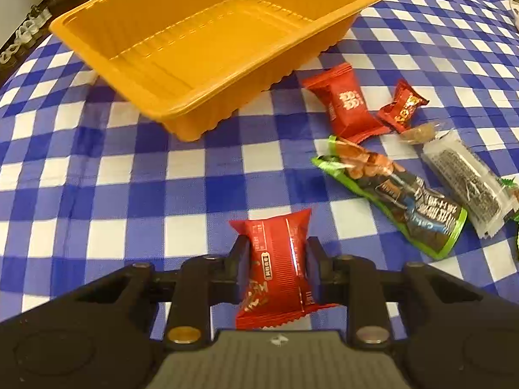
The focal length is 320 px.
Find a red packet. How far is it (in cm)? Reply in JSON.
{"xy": [335, 87], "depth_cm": 23.8}
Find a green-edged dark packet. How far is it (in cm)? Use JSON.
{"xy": [427, 215], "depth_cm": 19.4}
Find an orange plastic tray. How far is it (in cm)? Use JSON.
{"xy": [190, 39], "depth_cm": 31.3}
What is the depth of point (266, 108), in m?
0.258
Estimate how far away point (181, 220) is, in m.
0.199
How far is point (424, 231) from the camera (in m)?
0.190
